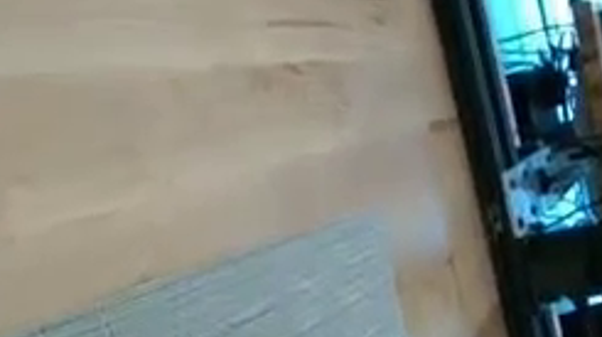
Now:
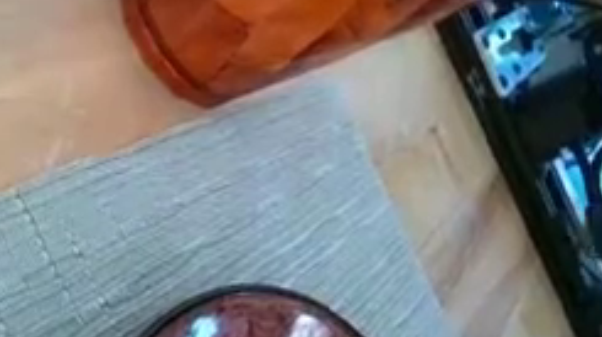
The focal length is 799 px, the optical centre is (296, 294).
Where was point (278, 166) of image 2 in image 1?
[319, 291]
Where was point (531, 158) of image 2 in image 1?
[532, 298]
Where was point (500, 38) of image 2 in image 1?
[523, 177]
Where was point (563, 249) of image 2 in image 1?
out of view
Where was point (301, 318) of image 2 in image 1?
out of view
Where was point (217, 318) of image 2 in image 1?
out of view
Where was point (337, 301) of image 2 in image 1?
out of view
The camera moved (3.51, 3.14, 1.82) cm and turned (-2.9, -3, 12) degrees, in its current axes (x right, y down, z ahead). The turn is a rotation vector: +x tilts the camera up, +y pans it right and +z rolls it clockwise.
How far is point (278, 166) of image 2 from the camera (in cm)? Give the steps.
In image 1: (319, 291)
Lens distortion: small
Corrected for the turn = (319, 291) rotated by (2.9, 3, -12) degrees = (355, 242)
Disparity in x = 355 - 278 = 77 px
Pixels from centre = 355 - 296 = 59 px
Depth = (focal length * move right - pixels from centre * move ahead) / disparity = (799 * 3.51 - 59 * 1.82) / 77 = (2804.49 - 107.38) / 77 = 2697.11 / 77 = 35.0 cm
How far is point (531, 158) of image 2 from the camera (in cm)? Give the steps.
In image 1: (532, 298)
Lens distortion: small
Corrected for the turn = (532, 298) rotated by (2.9, 3, -12) degrees = (570, 203)
Disparity in y = 203 - 158 = 45 px
Pixels from centre = 203 - 294 = -91 px
Depth = (focal length * move down - pixels from centre * move ahead) / disparity = (799 * 3.14 - (-91) * 1.82) / 45 = (2508.86 - (-165.62)) / 45 = 2674.48 / 45 = 59.4 cm
